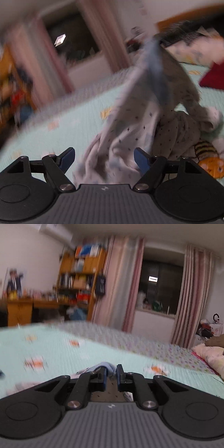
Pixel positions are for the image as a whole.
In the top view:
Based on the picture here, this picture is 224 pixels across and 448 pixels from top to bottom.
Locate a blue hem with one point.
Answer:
(155,72)

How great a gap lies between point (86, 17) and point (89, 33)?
1.661ft

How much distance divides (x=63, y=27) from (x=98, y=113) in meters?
2.77

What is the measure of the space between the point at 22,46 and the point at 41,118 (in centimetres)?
187.4

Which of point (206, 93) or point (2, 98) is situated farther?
point (2, 98)

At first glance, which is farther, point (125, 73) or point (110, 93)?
point (125, 73)

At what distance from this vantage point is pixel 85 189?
0.06 metres

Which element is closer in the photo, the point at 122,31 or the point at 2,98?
the point at 2,98

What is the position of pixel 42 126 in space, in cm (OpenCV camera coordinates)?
(-50.5, 10.4, 84.7)

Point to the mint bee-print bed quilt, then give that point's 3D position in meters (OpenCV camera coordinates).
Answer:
[61, 124], at (-0.297, 0.072, 0.724)

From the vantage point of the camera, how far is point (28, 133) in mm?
868

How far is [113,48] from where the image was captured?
231.7cm

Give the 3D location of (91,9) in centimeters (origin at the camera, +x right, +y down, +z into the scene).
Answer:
(-37.1, -208.4, 194.7)

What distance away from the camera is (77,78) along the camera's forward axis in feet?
7.99

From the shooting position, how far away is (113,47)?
2310mm

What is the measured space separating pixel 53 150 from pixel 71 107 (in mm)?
559

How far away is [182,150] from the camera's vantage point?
232 mm

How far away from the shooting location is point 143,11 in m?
1.70

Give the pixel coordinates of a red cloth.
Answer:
[218, 77]

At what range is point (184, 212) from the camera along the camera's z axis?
0.04 metres
